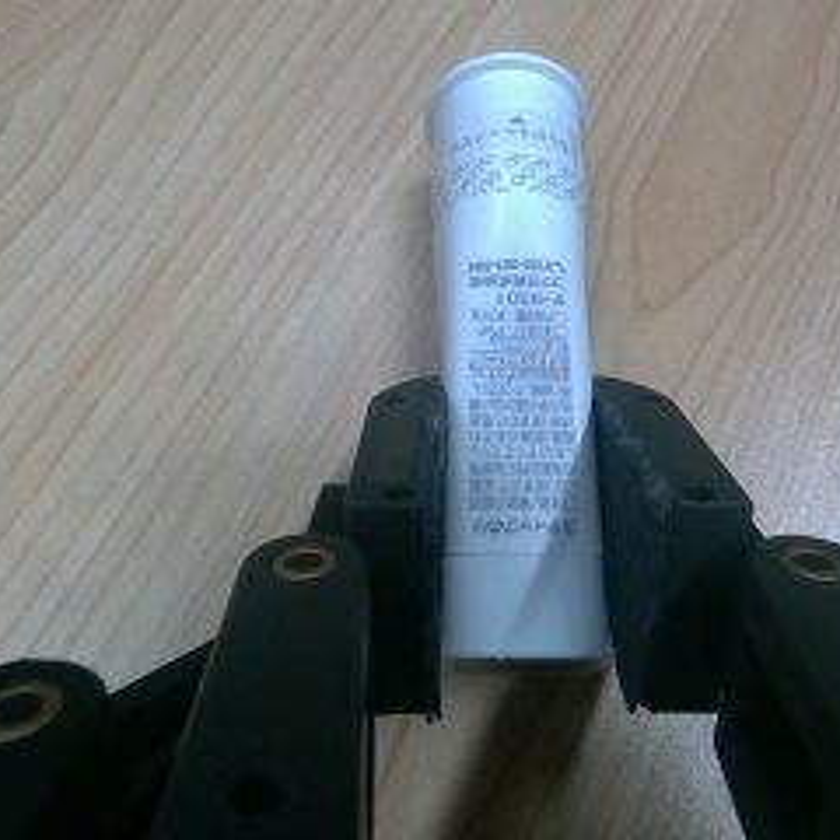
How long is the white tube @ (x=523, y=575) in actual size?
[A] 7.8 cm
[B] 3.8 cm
A

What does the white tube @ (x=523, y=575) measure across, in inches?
0.7 in

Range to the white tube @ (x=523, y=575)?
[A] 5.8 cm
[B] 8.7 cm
B

